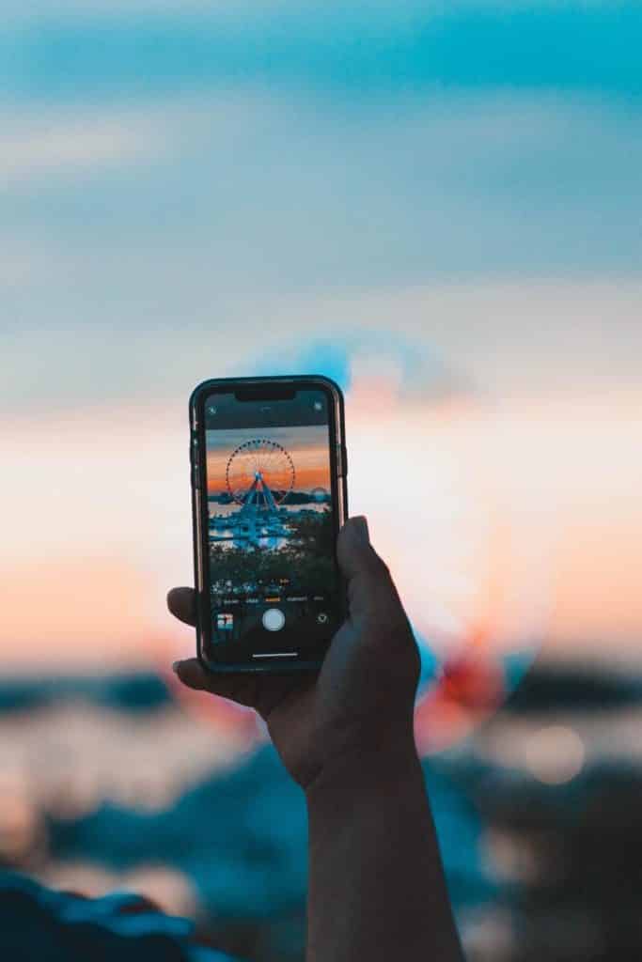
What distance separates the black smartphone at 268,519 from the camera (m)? 1.039m
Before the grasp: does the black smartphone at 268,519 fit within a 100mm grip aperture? Yes
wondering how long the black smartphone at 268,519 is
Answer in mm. 148mm
